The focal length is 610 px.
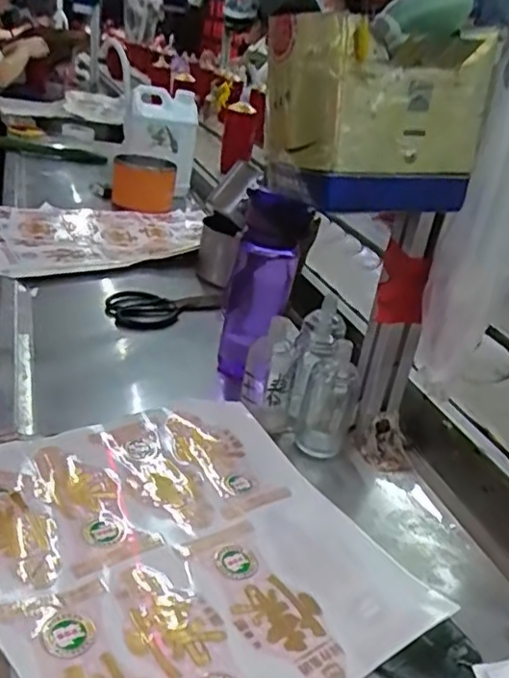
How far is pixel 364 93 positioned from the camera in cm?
45.0

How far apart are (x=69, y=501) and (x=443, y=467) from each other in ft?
1.299

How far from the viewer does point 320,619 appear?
0.447m

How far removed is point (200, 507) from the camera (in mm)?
537

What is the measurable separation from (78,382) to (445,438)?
108.2 centimetres

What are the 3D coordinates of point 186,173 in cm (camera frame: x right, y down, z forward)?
(-14.9, -36.2, 134.6)

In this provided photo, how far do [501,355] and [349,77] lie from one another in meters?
0.511

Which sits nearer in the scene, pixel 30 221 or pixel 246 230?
pixel 246 230

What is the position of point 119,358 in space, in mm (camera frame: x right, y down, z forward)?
(-337, 48, 1528)

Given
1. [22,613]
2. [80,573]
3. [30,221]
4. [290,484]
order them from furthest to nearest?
[30,221] > [290,484] > [80,573] > [22,613]

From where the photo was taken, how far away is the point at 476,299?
466mm

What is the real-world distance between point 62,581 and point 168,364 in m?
1.132

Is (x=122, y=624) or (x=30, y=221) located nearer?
(x=122, y=624)

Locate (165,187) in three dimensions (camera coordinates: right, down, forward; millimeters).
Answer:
(-176, -298, 1207)

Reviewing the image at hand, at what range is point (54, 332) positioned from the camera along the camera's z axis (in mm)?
1433

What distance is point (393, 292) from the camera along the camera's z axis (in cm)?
59.5

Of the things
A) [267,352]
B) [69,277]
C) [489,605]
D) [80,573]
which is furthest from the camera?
[69,277]

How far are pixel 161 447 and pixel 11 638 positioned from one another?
0.237 meters

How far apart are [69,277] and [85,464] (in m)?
0.394

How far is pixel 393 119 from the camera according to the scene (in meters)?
0.462

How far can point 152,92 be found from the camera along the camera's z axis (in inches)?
51.27

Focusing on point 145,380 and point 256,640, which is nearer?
point 256,640

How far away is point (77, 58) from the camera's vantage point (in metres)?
2.468
